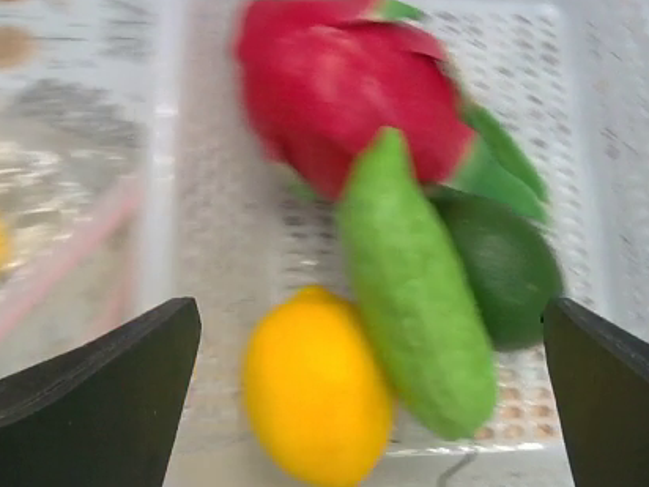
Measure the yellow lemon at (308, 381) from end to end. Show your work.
Actual span ≈ 8.3 cm
Edges: (277, 307), (353, 486)
Span in pixels = √((353 − 277)² + (486 − 307)²) = 194 px
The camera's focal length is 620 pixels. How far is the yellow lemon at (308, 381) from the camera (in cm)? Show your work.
Distance from the camera = focal length × actual span ÷ span in pixels = 620 × 8.3 ÷ 194 = 26.5 cm
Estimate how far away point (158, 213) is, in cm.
21.4
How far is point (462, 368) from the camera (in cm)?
24.6
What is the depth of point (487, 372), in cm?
25.2
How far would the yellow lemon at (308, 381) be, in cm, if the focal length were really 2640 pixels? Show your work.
Distance from the camera = focal length × actual span ÷ span in pixels = 2640 × 8.3 ÷ 194 = 112.9 cm
